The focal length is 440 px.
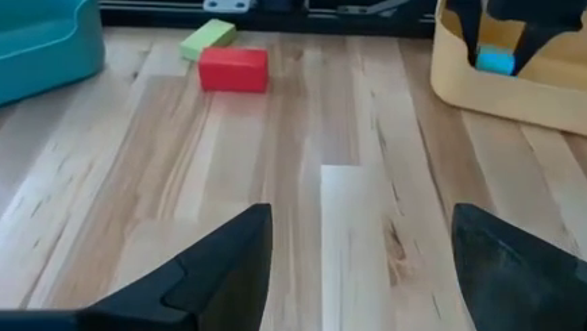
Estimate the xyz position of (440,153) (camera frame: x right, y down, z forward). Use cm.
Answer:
(12.5, -1.0, 36.2)

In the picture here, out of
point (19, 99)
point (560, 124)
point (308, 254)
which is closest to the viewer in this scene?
point (308, 254)

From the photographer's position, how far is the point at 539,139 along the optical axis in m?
0.374

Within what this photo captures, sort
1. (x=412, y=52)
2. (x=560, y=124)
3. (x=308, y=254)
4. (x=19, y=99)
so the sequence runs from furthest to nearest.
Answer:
(x=412, y=52)
(x=19, y=99)
(x=560, y=124)
(x=308, y=254)

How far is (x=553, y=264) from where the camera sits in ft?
0.231

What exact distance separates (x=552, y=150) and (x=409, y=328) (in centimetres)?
21.8

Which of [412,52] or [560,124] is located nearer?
[560,124]

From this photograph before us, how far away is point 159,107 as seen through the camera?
40.0 centimetres

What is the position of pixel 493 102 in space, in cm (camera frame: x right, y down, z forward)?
(18.0, -5.7, 37.8)

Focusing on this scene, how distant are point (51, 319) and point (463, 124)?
1.293ft

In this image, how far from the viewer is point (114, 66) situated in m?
0.442

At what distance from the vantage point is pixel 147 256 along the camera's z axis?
0.298 m

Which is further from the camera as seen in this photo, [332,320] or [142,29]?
[142,29]

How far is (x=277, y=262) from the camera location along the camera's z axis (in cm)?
29.4

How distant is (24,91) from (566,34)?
0.521 meters

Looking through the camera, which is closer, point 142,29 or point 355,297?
point 355,297

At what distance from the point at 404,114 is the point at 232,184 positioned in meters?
0.171

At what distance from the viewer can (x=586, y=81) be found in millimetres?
426

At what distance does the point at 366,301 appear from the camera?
274 mm

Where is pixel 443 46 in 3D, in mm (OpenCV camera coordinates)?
(130, -103, 367)

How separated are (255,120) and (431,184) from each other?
6.30 inches

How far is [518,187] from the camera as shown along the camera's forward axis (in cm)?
33.7

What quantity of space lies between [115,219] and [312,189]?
5.58 inches
